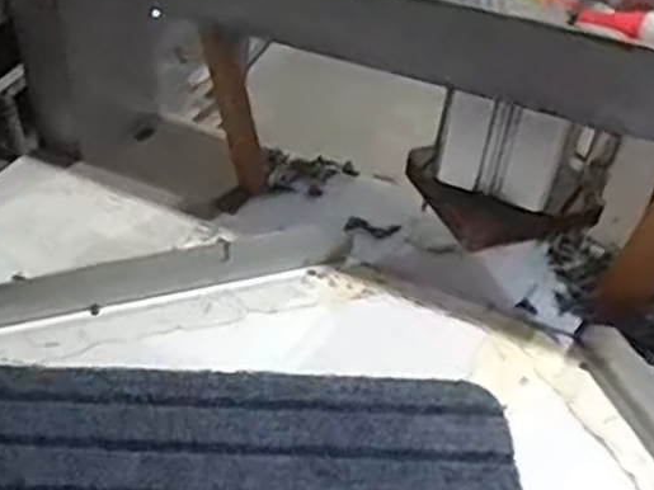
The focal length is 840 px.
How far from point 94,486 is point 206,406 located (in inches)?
3.49

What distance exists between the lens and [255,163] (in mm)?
725

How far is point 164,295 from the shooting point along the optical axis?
60.0 centimetres

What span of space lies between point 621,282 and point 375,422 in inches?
7.75

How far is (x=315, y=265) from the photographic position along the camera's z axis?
633 mm

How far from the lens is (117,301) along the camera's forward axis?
0.593 meters

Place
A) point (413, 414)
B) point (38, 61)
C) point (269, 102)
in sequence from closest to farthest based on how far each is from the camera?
1. point (413, 414)
2. point (38, 61)
3. point (269, 102)

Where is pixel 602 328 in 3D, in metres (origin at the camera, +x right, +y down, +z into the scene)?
(0.178, 0.056, 0.576)

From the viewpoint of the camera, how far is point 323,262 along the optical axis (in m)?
0.637

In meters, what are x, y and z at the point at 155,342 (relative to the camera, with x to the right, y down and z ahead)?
(-0.119, 0.067, 0.571)

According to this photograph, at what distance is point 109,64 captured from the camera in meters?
0.757

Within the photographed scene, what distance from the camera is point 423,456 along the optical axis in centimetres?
50.2

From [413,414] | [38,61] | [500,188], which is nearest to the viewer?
[413,414]

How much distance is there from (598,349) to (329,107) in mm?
1233

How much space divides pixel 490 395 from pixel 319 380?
0.109m

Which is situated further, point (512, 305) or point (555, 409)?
point (512, 305)

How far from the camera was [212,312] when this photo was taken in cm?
59.2

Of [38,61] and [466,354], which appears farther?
[38,61]

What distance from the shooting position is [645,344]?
59.9cm

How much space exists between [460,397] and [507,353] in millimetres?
59

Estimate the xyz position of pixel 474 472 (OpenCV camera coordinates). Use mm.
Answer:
(85, 134, 499)

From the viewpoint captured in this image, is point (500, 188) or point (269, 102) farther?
point (269, 102)

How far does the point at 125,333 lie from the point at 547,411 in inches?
11.15
